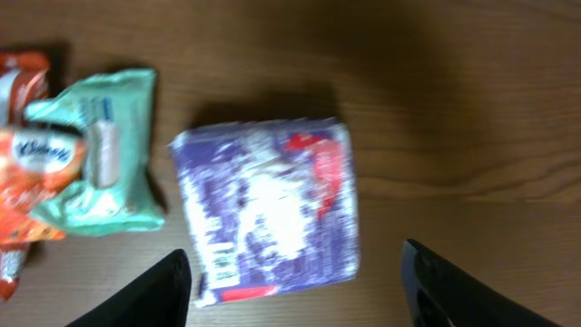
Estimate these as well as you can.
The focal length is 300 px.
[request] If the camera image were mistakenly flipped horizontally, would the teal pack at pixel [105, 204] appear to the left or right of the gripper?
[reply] right
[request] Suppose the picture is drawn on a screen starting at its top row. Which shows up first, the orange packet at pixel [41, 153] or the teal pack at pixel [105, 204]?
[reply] the orange packet
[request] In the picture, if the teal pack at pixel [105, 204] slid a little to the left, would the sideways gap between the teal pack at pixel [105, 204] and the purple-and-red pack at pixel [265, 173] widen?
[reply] yes
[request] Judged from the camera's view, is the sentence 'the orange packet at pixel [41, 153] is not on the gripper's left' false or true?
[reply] false
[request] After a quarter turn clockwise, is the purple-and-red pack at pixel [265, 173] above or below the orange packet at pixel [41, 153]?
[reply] below
